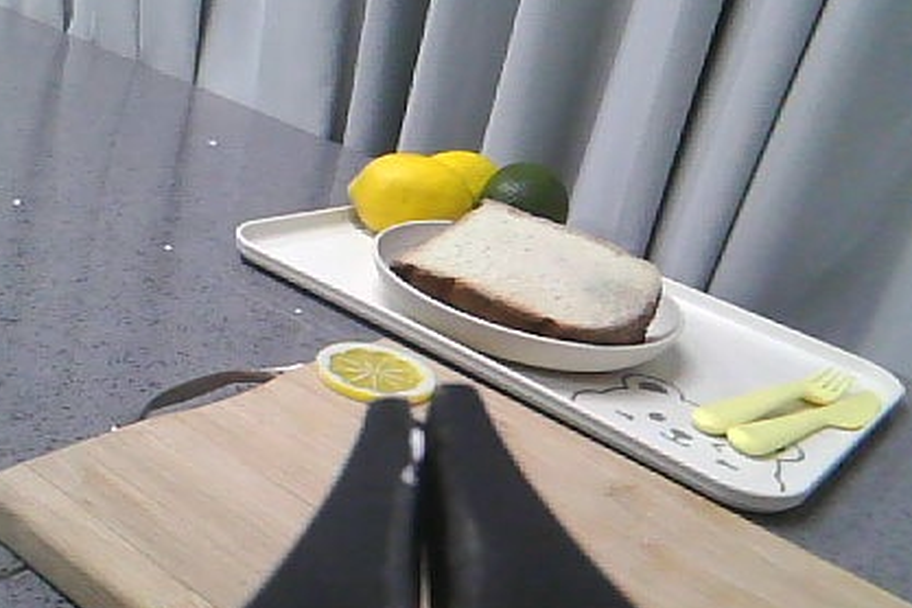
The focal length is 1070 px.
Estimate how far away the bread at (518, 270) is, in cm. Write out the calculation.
True span ≈ 13.7 cm
Opposite edges: (431, 239), (649, 316)
Span in the image = √((649 − 431)² + (316 − 239)²) = 231 px
Depth = focal length × true span / span in the image = 1070 × 13.7 / 231 = 63.5 cm
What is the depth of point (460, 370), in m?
0.586
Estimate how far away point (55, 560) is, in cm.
35.1
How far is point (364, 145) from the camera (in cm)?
104.8
